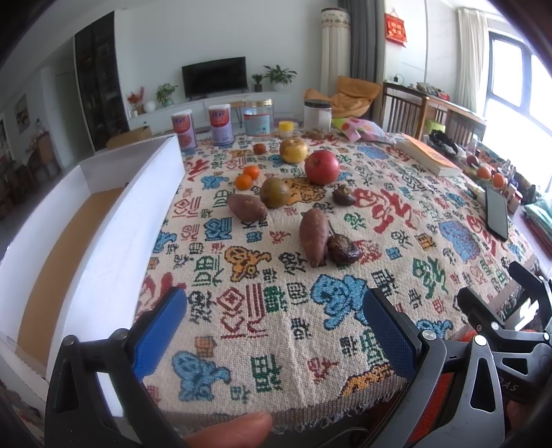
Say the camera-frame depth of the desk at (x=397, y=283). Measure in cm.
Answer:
23.3cm.
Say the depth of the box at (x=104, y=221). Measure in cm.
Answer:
18.4cm.
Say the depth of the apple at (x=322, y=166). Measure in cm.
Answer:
36.3cm.
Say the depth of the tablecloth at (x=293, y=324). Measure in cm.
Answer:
20.5cm.
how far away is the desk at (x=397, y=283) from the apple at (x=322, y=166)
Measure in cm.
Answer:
23.3cm.
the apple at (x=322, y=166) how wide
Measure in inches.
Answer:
2.6in.
